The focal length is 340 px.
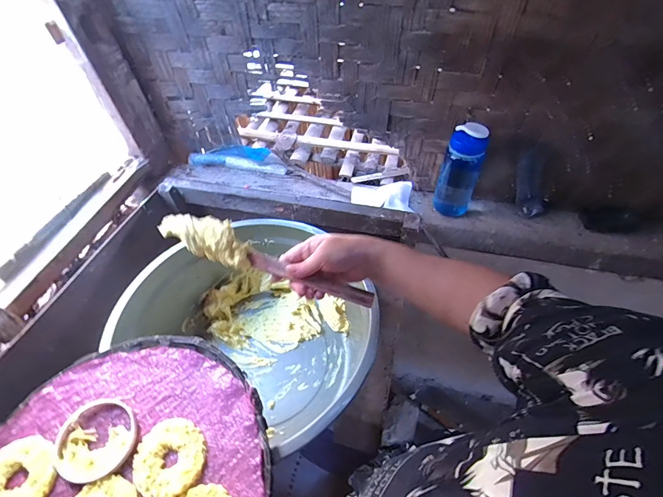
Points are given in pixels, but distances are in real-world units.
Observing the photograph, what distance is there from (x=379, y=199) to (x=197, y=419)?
0.56 metres

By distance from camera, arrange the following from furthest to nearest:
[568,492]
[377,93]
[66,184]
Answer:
[66,184], [377,93], [568,492]

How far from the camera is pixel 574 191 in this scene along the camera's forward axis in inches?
28.02

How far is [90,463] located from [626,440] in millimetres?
512

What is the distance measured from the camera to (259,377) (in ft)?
2.09

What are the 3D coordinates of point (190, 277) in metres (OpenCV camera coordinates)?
(-0.287, 0.060, 0.701)

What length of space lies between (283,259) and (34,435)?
37.1 cm

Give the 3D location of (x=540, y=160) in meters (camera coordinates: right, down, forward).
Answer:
(0.410, -0.173, 0.675)

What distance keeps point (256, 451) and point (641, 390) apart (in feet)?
1.20

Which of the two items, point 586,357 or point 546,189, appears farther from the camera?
point 546,189

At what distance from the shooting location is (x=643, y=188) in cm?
66.4

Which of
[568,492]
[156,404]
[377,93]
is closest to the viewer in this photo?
[568,492]

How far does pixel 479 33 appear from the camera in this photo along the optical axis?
1.763ft

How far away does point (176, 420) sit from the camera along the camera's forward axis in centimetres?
42.3

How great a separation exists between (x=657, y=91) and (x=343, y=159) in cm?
58.3

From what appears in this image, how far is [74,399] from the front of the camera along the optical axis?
0.45m

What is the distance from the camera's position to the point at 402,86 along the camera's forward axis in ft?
2.11

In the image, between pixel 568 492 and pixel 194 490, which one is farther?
pixel 194 490

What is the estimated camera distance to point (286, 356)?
0.66m

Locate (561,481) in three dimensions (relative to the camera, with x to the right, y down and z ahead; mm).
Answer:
(129, 131, 193)

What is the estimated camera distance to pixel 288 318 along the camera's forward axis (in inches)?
27.88

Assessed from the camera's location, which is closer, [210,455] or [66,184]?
[210,455]

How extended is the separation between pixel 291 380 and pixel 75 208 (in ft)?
1.89
